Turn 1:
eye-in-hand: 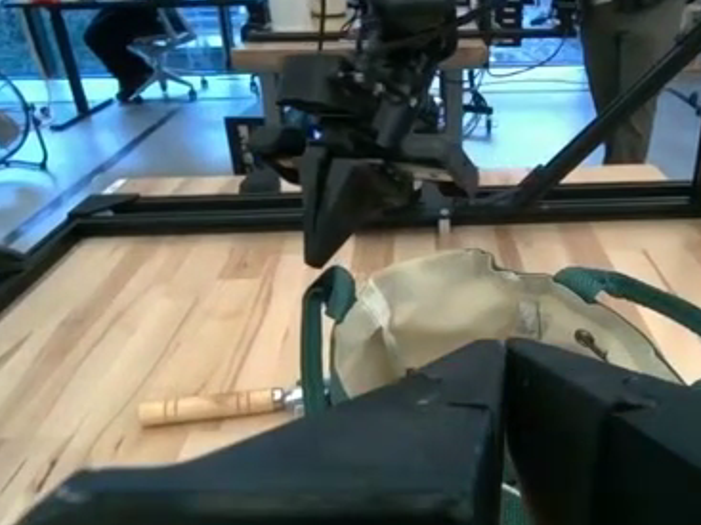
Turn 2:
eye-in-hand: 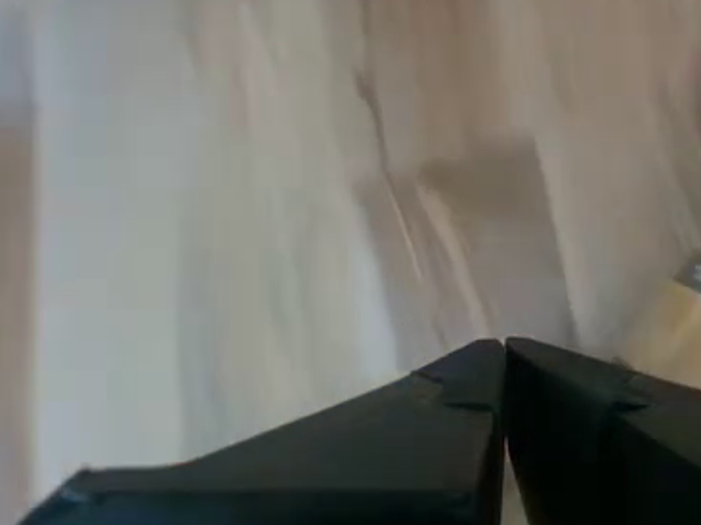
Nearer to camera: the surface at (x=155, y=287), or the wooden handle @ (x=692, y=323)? the wooden handle @ (x=692, y=323)
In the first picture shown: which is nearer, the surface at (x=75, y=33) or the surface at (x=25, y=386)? the surface at (x=25, y=386)
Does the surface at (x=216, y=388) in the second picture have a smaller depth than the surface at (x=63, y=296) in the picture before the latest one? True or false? true
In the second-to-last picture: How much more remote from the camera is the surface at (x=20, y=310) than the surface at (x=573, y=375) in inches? 21.5 in
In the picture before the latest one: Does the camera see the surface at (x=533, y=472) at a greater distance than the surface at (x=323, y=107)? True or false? false
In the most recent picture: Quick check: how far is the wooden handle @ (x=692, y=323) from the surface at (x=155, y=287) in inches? 4.6 in
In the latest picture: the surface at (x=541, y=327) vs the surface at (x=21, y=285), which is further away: the surface at (x=21, y=285)
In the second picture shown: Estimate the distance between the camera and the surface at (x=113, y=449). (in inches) 5.9 in
